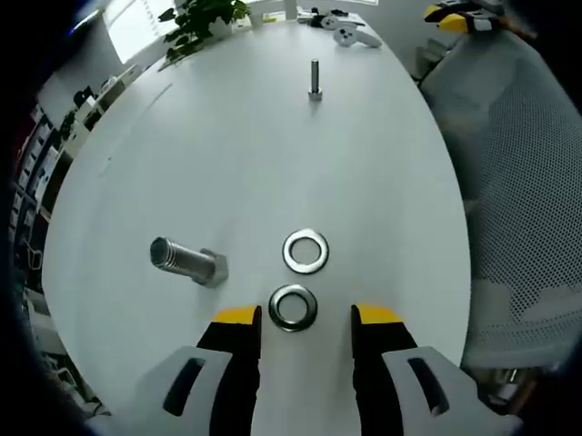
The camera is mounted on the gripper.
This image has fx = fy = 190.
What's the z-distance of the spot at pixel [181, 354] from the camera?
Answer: 4.8 centimetres
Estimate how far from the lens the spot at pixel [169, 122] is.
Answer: 23.5 centimetres
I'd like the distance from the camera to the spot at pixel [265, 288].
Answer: 14.1 centimetres
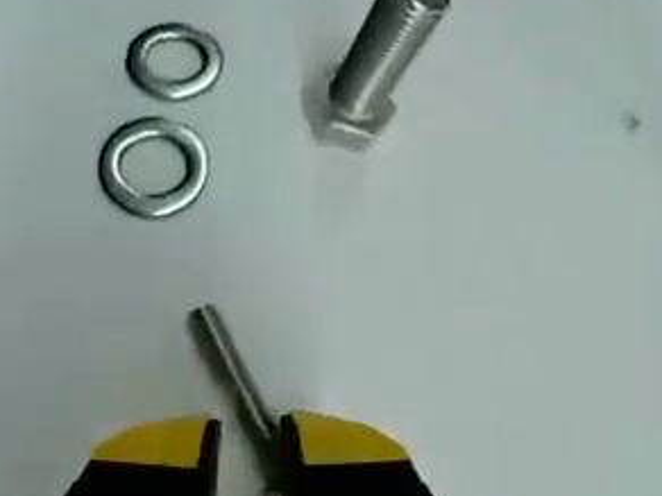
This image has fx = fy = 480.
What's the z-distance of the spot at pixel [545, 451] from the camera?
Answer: 16.3 centimetres
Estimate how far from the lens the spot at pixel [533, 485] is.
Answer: 15.7 centimetres
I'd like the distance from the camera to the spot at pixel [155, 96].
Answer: 15.3 centimetres
